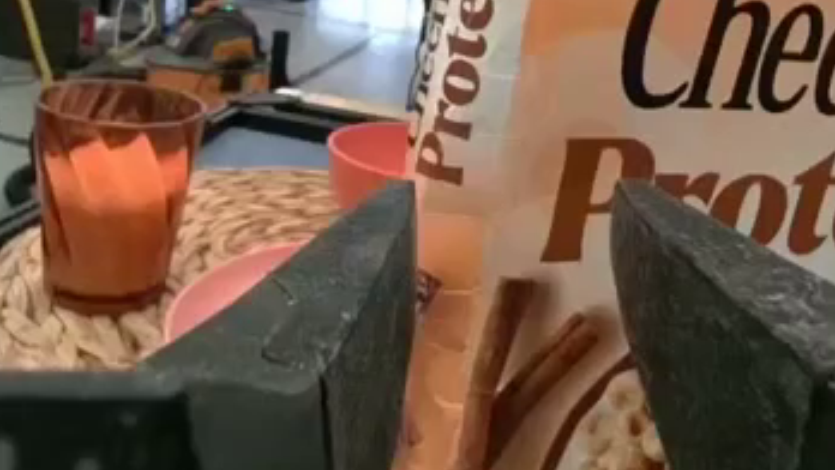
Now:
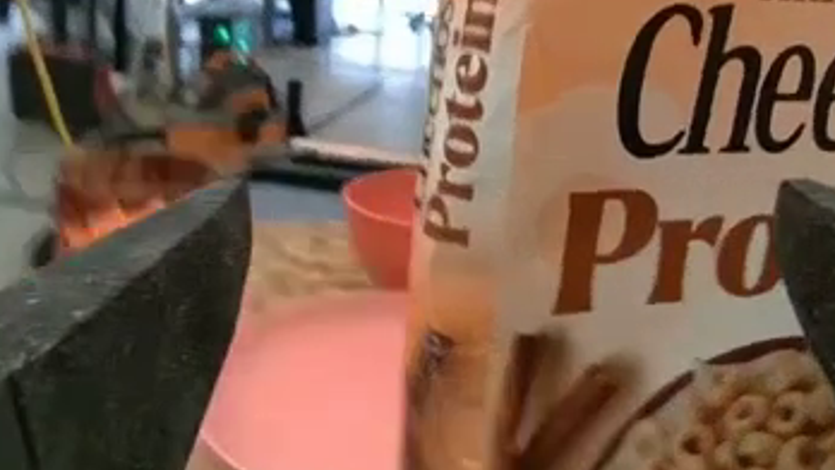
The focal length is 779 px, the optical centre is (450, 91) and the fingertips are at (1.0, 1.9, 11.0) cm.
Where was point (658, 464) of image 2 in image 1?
[634, 416]
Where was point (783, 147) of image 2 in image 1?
[784, 108]
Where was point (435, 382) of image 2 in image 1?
[420, 322]
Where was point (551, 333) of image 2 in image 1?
[538, 280]
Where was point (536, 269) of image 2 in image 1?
[528, 214]
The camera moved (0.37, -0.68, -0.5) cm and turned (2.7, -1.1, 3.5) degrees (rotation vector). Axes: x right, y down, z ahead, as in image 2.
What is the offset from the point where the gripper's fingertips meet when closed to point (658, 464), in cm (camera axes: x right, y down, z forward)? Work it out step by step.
Match in image 1: (634, 416)
Lens distortion: small
With the camera's turn undone = (634, 416) rotated by (-2.7, 1.1, -3.5) degrees = (675, 449)
Shift in x = 675 - 658 = 17 px
Pixels from centre = 675 - 450 = 225 px
Depth = (focal length * move right - pixels from centre * move ahead) / shift = (779 * 0.37 - 225 * (-0.5)) / 17 = (288.23 - (-112.5)) / 17 = 400.73 / 17 = 23.6 cm
Right of the camera ~ 6.3 cm
Down from the camera ~ 11.4 cm
Offset = (right, down, depth) - fingertips = (6.3, 11.4, 23.6) - (1.0, 1.9, 11.0) = (5.3, 9.5, 12.6) cm
Between the fingers? no
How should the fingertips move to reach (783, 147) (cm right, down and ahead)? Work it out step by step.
Match in image 1: (784, 108)
Lens distortion: small
With the camera's turn undone = (784, 108) rotated by (-2.7, 1.1, -3.5) degrees = (804, 124)
Shift in y = 124 - 147 = -23 px
Pixels from centre = 124 - 91 = 33 px
Depth = (focal length * move down - pixels from centre * move ahead) / shift = (779 * (-0.68) - 33 * (-0.5)) / (-23) = (-529.72 - (-16.5)) / (-23) = -513.22 / (-23) = 22.3 cm
Right of the camera = (x - centre x) * depth / focal length = (783 - 450) * 22.3 / 779 = 9.5 cm
Down from the camera = (y - centre y) * depth / focal length = (147 - 91) * 22.3 / 779 = 1.6 cm
Offset = (right, down, depth) - fingertips = (9.5, 1.6, 22.3) - (1.0, 1.9, 11.0) = (8.5, -0.3, 11.3) cm
Between the fingers? no
